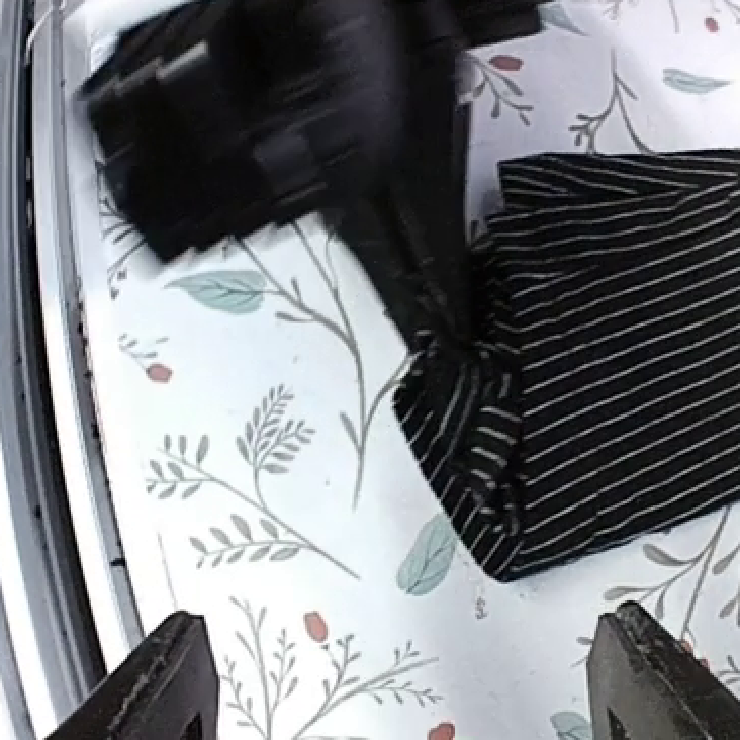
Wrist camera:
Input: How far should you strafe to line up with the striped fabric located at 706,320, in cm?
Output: right by 8.7cm
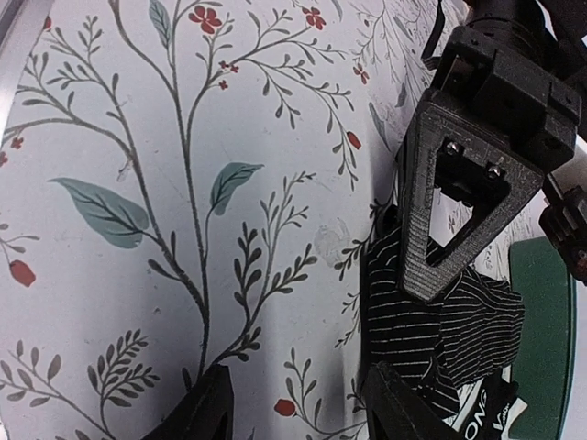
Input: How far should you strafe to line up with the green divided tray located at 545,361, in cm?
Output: right by 30.6cm
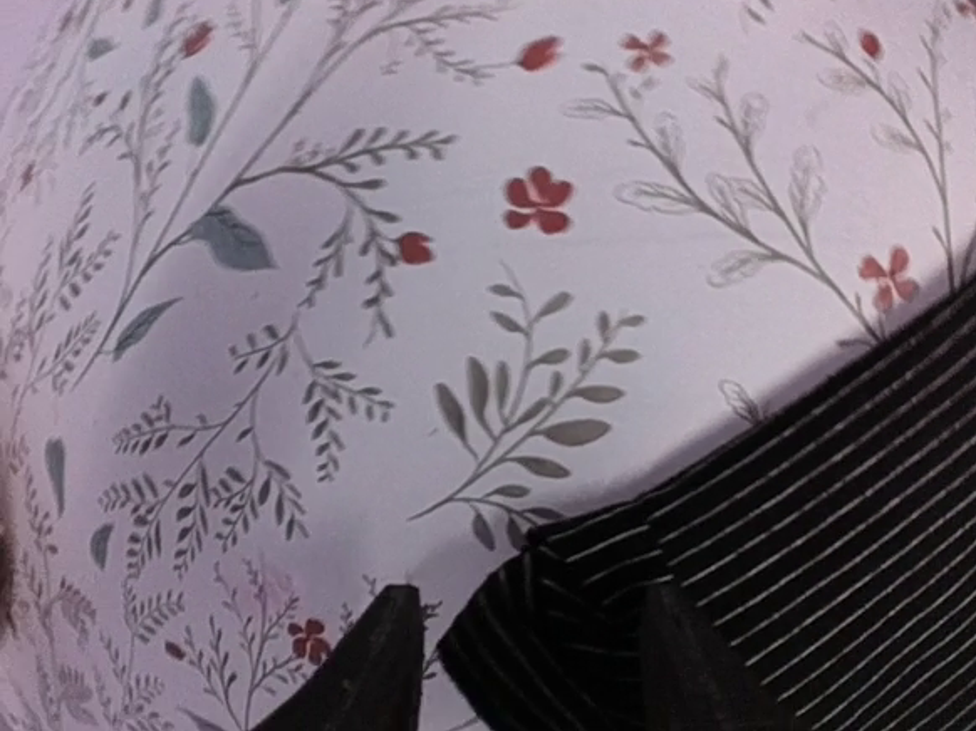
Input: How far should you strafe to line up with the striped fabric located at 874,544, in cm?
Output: right by 6.7cm
